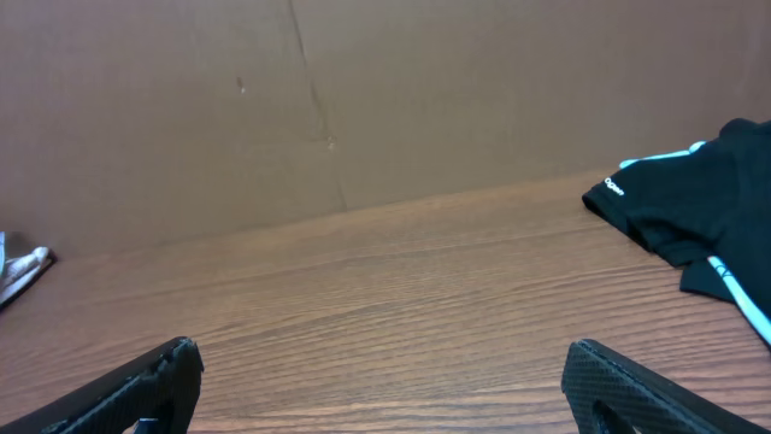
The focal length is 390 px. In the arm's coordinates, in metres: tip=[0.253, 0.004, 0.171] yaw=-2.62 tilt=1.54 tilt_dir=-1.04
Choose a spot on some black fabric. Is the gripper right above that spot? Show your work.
Black fabric: at (692, 209)
Going straight down, the gripper lands: below the picture
Offset right in the picture ~ 0.281 m
Offset up in the picture ~ 0.280 m
Picture right, in the arm's axes = (cos(yaw), sin(yaw)) = (cos(-2.62), sin(-2.62)) = (-0.867, -0.498)
Picture up, in the arm's axes = (-sin(yaw), cos(yaw)) = (0.498, -0.867)
Move = offset right * picture right + offset up * picture up = 0.281 * (-0.867, -0.498) + 0.280 * (0.498, -0.867) = (-0.104, -0.383) m
Target = tip + move = (0.253, 0.004) + (-0.104, -0.383) = (0.149, -0.379) m
Length of the move = sqrt((-0.104)**2 + (-0.383)**2) = 0.397 m
Lined up (within 0.02 m)? 0.397 >= 0.02, so no
